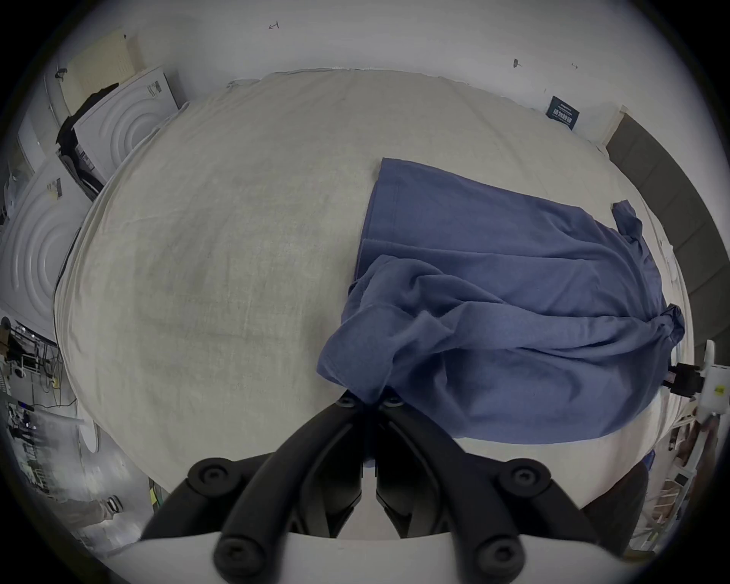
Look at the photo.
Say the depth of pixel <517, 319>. 14cm
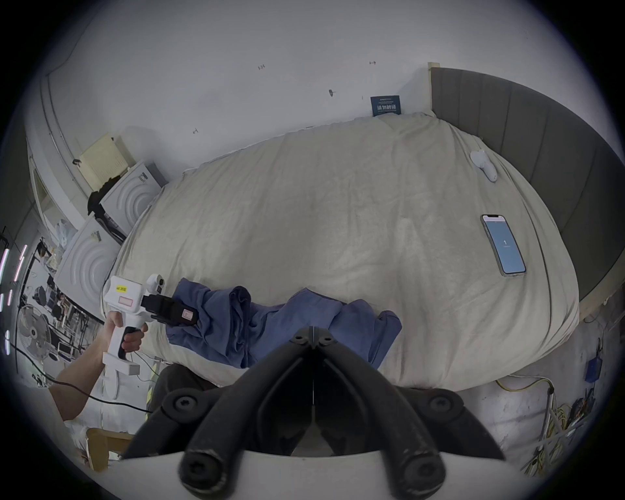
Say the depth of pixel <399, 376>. 20cm
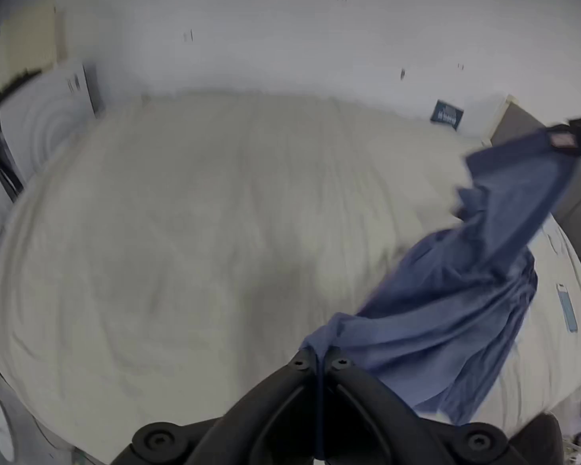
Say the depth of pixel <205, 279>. 30cm
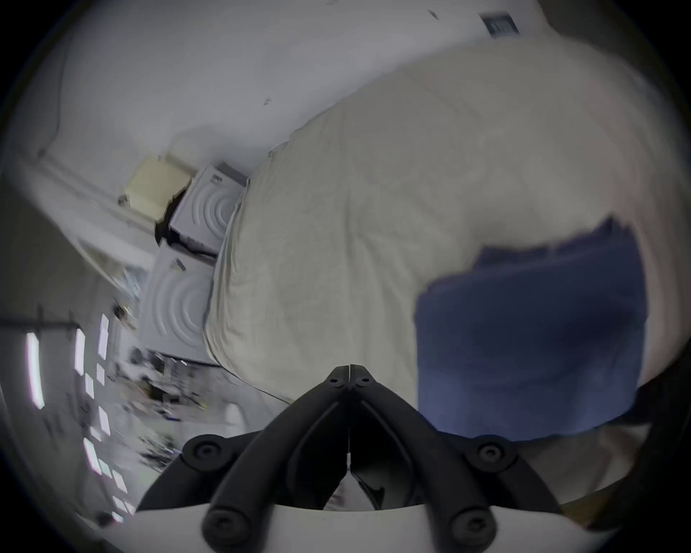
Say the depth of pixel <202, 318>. 91cm
